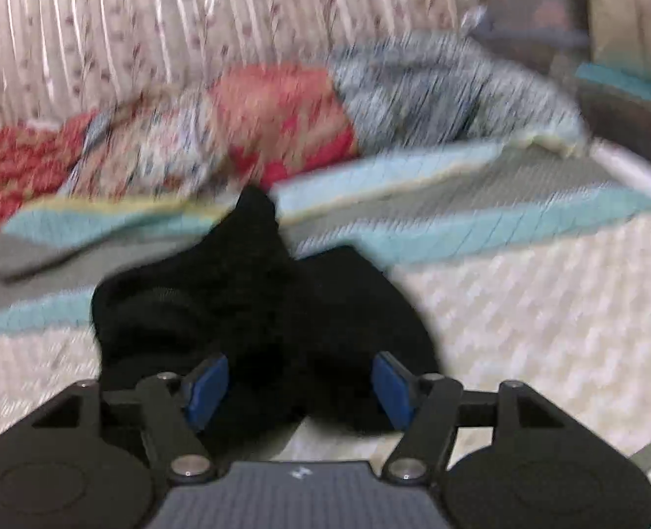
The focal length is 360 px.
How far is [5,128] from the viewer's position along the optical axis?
801 mm

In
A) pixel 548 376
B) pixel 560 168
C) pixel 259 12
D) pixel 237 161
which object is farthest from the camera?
pixel 259 12

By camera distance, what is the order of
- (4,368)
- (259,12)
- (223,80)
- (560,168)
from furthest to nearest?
(259,12) > (223,80) > (560,168) > (4,368)

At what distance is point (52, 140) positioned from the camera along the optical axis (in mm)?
818

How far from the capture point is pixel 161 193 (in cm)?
60.7

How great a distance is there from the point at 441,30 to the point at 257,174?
0.975 meters

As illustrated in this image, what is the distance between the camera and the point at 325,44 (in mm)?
1095

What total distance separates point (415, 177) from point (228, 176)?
1.062 ft

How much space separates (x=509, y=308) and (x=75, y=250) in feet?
2.297

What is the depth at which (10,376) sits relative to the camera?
0.327 m

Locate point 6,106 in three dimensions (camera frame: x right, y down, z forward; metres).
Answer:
(-1.222, -0.633, 0.926)

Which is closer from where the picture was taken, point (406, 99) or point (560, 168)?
point (560, 168)

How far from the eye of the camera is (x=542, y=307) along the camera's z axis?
0.986 feet

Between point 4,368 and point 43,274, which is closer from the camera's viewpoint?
point 4,368

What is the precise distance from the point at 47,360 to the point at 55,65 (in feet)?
3.919

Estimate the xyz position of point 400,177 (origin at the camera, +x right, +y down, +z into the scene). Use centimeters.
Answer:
(11.8, -13.6, 55.8)

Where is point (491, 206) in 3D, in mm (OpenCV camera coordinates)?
(228, -79, 466)

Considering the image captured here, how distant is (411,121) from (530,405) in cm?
67.8

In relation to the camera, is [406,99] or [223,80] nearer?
[406,99]

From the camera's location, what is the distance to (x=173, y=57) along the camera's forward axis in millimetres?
1019

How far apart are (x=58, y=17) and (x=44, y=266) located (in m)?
1.002

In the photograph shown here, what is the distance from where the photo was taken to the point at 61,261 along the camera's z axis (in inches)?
22.85

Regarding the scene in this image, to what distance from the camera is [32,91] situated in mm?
939
